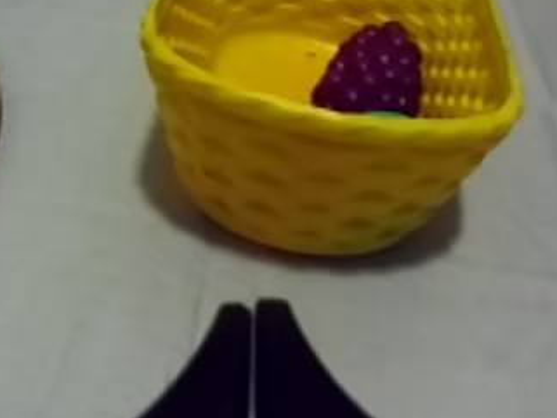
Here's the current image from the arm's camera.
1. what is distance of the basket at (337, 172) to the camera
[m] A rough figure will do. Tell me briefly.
The camera sees the basket at (337, 172) at a depth of 0.28 metres.
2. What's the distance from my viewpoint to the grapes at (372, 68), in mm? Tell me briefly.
The grapes at (372, 68) is at a depth of 380 millimetres.
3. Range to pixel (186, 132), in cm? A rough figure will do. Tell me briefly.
Seen from the camera, pixel (186, 132) lies at a depth of 29 centimetres.
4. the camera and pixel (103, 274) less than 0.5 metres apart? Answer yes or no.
Yes.
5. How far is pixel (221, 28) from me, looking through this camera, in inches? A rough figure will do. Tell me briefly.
Measured from the camera, pixel (221, 28) is 17 inches away.
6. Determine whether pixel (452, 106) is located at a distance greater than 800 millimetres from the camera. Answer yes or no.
No.
